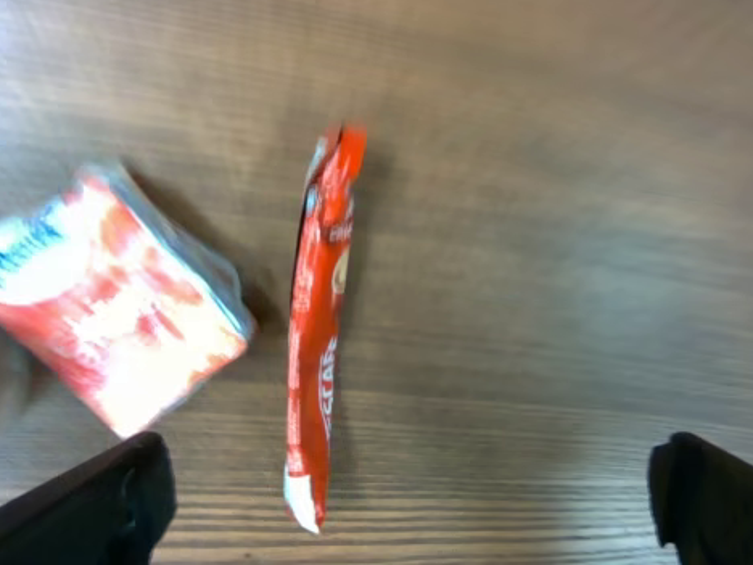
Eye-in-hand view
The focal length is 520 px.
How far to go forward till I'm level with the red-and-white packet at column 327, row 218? approximately 89 millimeters
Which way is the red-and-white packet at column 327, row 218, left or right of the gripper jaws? left
